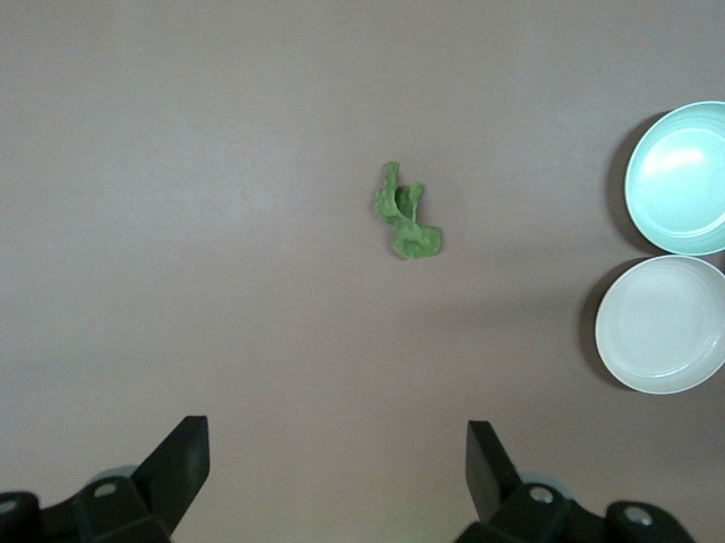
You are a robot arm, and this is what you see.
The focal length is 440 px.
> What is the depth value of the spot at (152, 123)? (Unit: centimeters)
58.5 cm
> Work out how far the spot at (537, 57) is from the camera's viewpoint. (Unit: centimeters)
57.0 cm
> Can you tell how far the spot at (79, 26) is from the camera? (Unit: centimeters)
56.7 cm
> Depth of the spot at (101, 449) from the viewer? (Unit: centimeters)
65.6 cm
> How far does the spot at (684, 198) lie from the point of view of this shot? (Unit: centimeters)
59.0 cm
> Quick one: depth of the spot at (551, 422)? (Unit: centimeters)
64.6 cm
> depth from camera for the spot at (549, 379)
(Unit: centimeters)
63.6 cm
